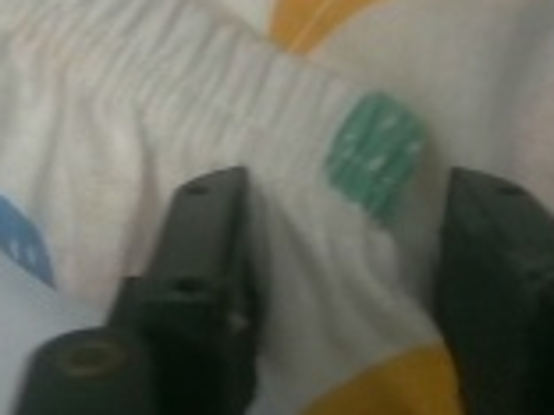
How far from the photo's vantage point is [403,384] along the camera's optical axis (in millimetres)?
82

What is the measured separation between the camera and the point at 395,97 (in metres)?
0.092

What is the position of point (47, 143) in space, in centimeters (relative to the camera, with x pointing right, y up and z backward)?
(-3.0, 0.8, -9.9)

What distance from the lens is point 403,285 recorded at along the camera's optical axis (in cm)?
8.6

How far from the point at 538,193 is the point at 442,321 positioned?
2.2 centimetres

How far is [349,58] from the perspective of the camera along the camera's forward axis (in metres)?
0.095

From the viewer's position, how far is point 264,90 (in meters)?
0.095

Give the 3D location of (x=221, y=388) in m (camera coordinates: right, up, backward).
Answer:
(-0.005, -0.017, -0.071)

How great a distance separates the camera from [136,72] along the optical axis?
0.327ft

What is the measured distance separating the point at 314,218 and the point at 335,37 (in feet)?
0.078

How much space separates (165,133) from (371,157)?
27 mm

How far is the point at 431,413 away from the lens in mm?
81

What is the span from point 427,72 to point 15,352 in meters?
0.074

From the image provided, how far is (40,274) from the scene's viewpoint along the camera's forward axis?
3.88 inches

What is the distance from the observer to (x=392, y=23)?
0.308 feet

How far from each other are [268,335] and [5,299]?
51 millimetres

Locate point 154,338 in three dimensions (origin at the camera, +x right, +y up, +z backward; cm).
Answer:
(-1.1, -1.2, -7.1)
